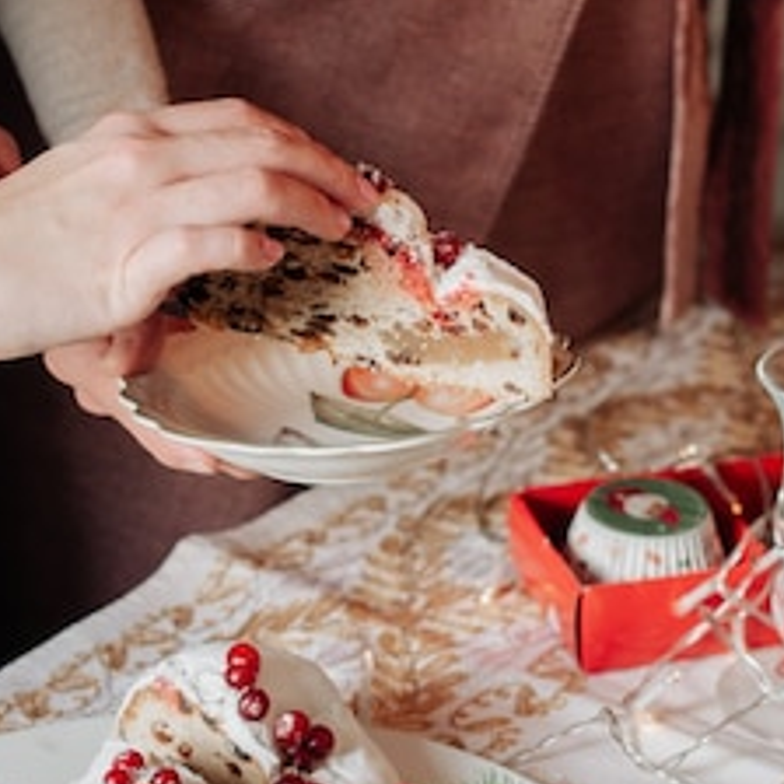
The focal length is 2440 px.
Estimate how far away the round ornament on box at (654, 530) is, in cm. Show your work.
Edge pixels: (566, 536), (720, 536)
Real size ≈ 7.0 cm
Size in the image = 720 - 566 = 154 px
Depth = focal length * real size / size in the image = 2440 * 7.0 / 154 = 110.9 cm
